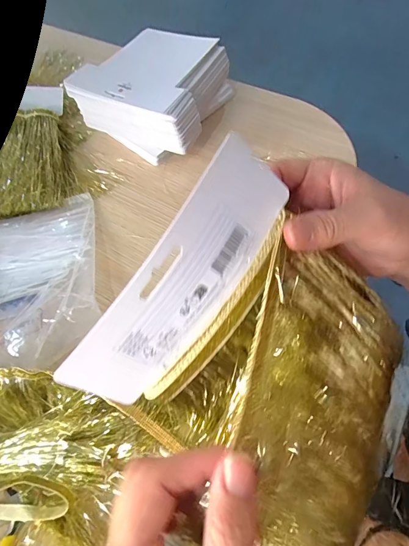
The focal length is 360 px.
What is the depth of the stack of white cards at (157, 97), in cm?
52.5
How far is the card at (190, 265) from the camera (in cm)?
19.7
